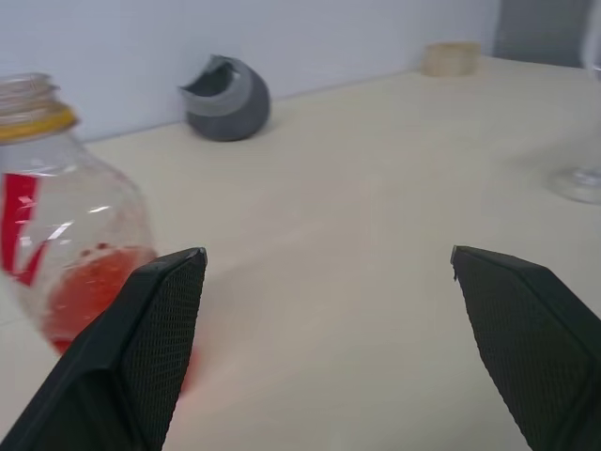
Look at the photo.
From the viewpoint of this photo, the bottle at [59, 226] is 5 inches away.
In camera coordinates, pixel [455, 27] has a depth of 32 inches.
As the crow flies, the bottle at [59, 226] to pixel [25, 165] is 1 inch.
